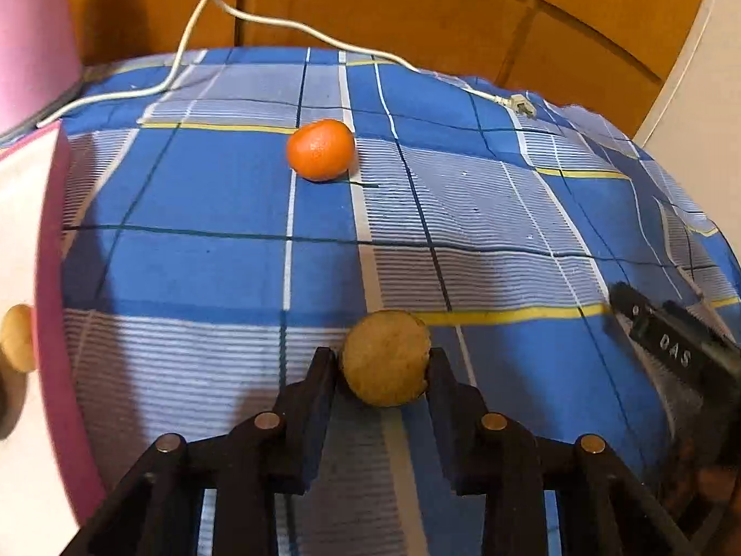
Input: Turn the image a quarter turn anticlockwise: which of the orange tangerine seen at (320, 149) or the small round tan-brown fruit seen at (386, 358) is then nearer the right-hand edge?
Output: the small round tan-brown fruit
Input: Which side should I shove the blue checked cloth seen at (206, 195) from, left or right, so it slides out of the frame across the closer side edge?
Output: right
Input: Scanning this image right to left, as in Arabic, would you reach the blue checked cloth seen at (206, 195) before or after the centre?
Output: after
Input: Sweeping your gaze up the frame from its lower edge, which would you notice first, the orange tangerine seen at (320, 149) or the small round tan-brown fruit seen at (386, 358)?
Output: the small round tan-brown fruit
